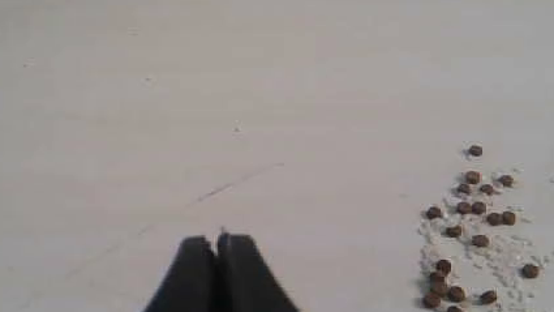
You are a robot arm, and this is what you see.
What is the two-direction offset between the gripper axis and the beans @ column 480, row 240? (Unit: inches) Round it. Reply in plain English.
The alignment correction needed for the beans @ column 480, row 240 in the end effector's frame is 6 inches right and 4 inches down.
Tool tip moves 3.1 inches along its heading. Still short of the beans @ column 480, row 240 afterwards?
Yep.
